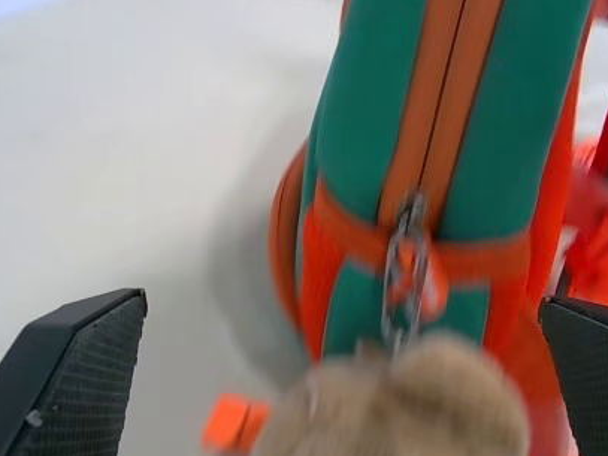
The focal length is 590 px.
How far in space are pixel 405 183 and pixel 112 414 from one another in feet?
0.330

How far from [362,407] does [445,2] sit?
95 mm

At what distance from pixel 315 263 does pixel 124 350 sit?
0.307ft

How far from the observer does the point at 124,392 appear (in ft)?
0.296

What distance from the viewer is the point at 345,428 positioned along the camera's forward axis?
0.132 m

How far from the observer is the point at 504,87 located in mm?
143

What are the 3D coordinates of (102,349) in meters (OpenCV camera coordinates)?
(-0.028, 0.017, 0.082)

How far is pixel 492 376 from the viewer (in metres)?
0.130

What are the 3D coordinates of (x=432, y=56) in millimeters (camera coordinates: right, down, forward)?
(31, -41, 144)

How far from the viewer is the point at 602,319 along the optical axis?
0.281ft

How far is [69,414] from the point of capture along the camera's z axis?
0.226 ft

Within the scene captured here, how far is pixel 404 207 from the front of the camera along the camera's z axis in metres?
0.160

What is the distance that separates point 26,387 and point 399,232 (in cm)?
11.0

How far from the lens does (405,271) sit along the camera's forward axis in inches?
6.16

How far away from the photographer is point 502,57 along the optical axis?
140mm

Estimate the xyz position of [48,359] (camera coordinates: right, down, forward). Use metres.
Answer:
(-0.031, 0.016, 0.070)
